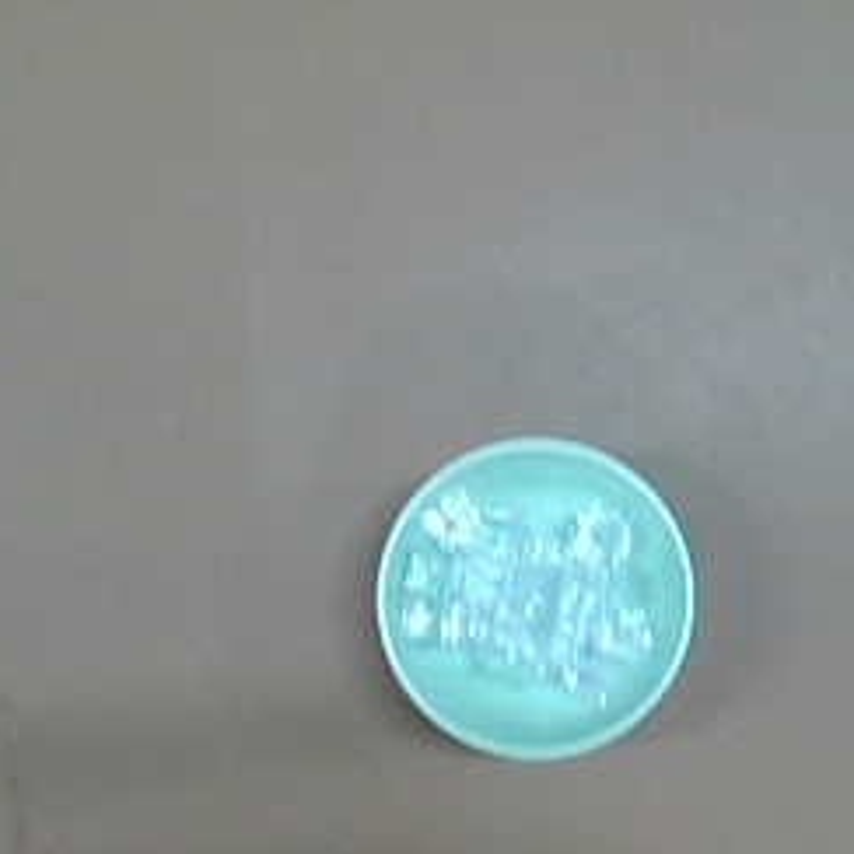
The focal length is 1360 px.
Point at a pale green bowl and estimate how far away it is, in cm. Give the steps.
Location: (509, 712)
Opposite edges: (537, 439), (537, 757)
Size in pixels = 757 - 439 = 318 px
True size ≈ 13.7 cm
Depth = focal length × true size / size in pixels = 1360 × 13.7 / 318 = 58.6 cm
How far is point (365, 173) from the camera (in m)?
0.610
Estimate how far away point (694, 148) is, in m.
0.611
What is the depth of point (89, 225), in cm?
61.0
